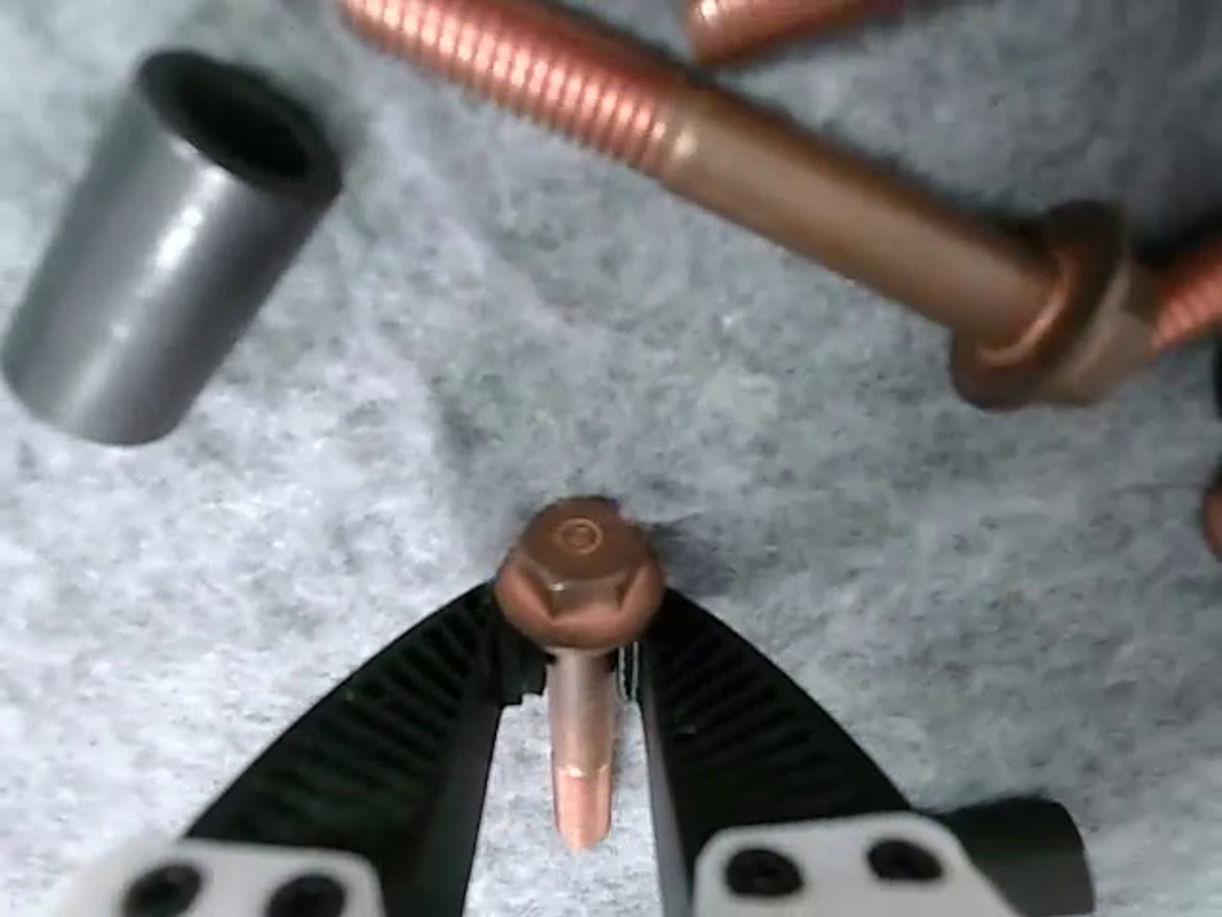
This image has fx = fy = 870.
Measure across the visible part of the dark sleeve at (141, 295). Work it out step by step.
True span ≈ 4.6 cm
Opposite edges: (63, 430), (268, 81)
Span in the image = √((268 - 63)² + (430 - 81)²) = 405 px
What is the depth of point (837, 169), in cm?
9.2
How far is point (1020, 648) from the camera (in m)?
0.13
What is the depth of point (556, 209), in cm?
10.3
